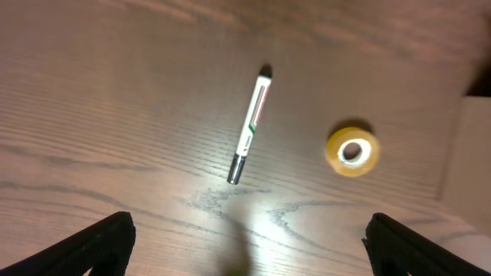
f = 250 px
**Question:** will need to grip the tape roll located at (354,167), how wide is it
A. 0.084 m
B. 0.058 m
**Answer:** B.

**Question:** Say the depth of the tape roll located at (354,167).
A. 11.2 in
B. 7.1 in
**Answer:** A.

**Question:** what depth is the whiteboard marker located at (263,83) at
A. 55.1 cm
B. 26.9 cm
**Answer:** B.

